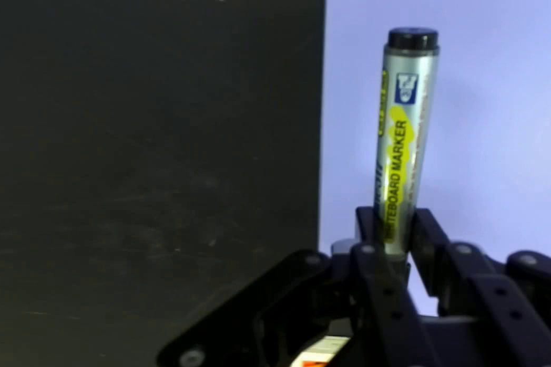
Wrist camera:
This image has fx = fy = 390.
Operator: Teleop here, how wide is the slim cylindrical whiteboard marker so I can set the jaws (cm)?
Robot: 1.7cm.
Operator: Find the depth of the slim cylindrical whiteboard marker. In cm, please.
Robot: 13.8cm.
